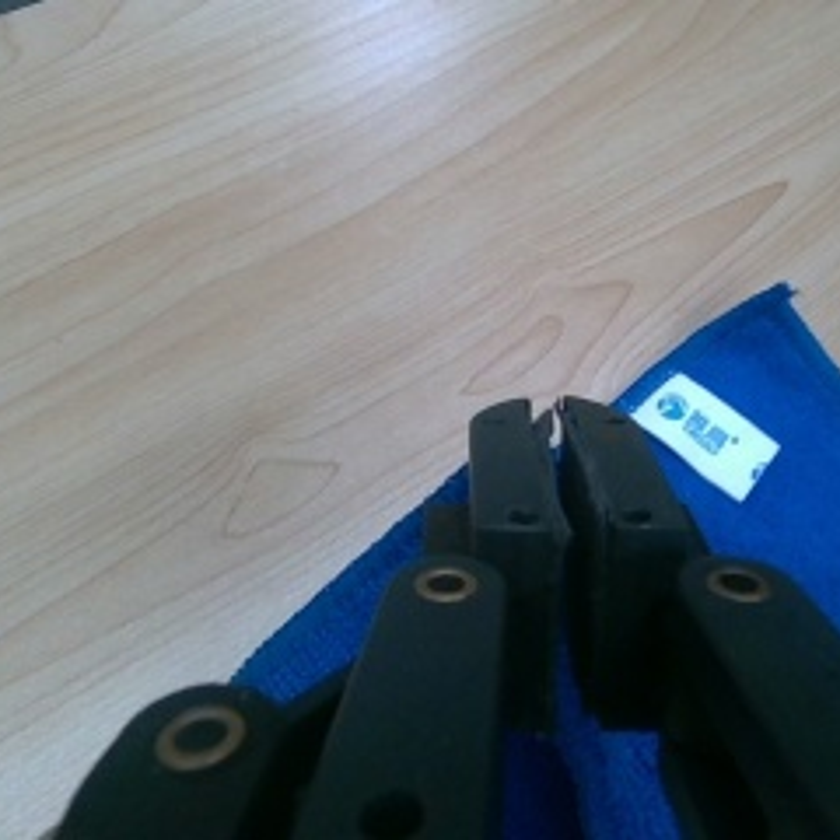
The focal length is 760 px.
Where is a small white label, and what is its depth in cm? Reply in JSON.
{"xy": [684, 414], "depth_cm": 20.3}
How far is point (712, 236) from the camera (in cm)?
23.3
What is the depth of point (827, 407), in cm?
20.9
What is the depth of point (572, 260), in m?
0.222
